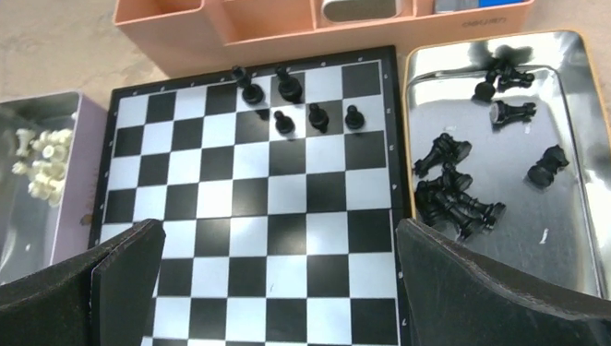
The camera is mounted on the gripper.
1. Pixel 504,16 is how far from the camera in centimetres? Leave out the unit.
31.3
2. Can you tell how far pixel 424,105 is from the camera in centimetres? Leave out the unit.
33.4
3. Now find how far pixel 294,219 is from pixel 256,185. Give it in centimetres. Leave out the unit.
4.4
